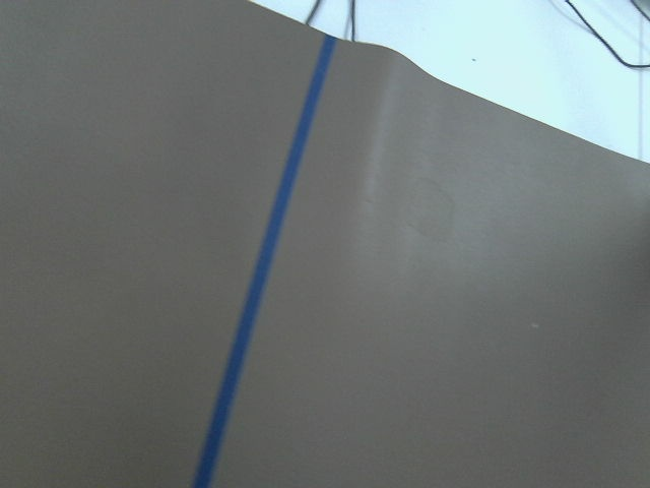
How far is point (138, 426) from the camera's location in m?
0.285

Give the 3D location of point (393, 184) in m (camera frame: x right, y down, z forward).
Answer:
(0.054, -0.048, 0.370)

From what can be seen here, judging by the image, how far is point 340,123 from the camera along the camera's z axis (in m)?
0.374

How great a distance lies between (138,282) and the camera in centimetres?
30.8

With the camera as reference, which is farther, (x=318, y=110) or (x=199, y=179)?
(x=318, y=110)

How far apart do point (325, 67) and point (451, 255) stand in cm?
18.3

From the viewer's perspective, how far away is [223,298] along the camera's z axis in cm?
31.7

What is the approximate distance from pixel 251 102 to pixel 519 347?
27.5 centimetres

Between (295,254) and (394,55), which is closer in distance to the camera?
(295,254)

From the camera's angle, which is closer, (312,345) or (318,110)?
(312,345)

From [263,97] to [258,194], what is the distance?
0.081 meters

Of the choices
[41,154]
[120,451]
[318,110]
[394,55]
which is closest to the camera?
[120,451]

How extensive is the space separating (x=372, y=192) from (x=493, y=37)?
0.963 feet

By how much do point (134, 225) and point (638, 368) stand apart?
0.395 m

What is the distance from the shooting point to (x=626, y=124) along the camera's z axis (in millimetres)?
533

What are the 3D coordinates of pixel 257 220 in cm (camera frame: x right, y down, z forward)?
(-4.8, -1.8, 33.7)

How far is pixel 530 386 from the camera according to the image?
347 millimetres

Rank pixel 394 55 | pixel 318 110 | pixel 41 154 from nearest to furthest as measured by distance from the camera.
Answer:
pixel 41 154 < pixel 318 110 < pixel 394 55

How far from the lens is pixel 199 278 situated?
12.49 inches

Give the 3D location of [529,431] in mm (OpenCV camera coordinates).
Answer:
(147, 133, 338)

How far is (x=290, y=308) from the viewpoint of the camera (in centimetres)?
32.5

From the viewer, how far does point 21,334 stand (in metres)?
0.286

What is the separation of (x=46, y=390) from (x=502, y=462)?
0.300m
